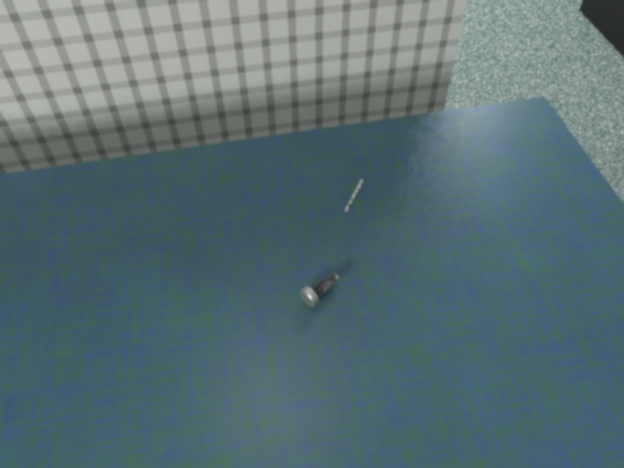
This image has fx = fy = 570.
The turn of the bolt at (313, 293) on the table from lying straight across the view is 41 degrees.
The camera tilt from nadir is 39 degrees.
